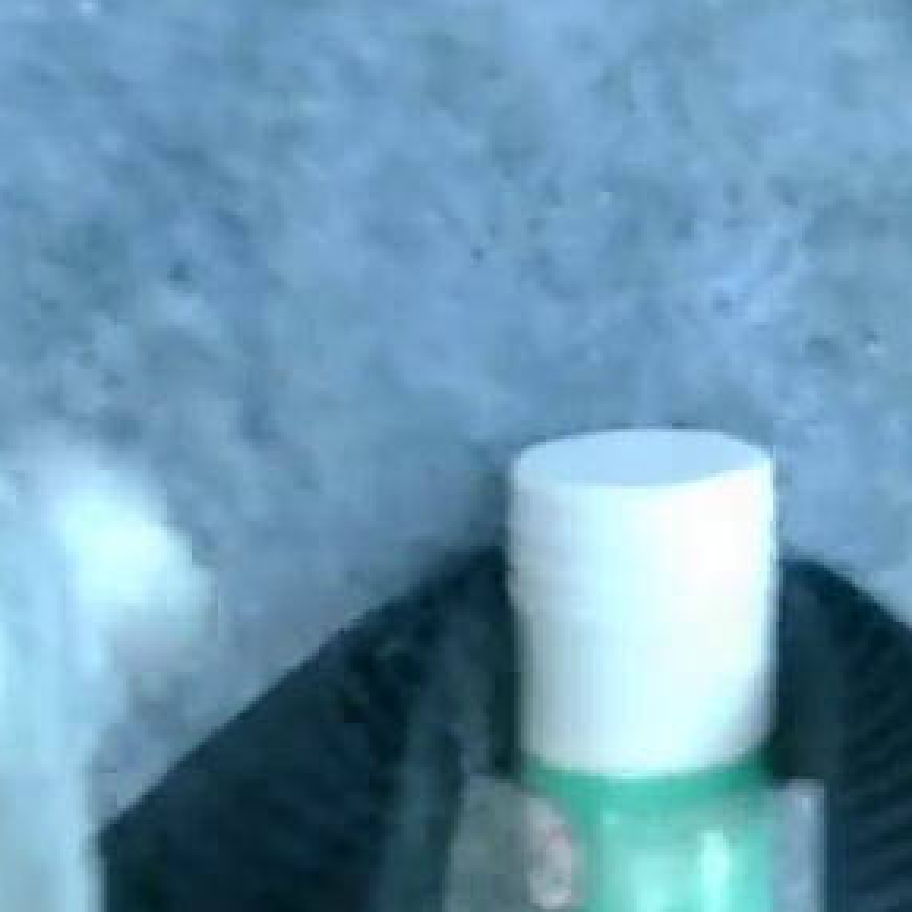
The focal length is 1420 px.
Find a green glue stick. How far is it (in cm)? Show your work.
Location: (639, 525)
Opposite edges: (525, 752), (758, 752)
Apparent span = 758 - 525 = 233 px
True span: about 1.8 cm
Depth = focal length * true span / apparent span = 1420 * 1.8 / 233 = 11.0 cm
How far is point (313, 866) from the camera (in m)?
0.088
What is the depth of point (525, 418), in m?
0.116
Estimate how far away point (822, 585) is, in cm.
11.7
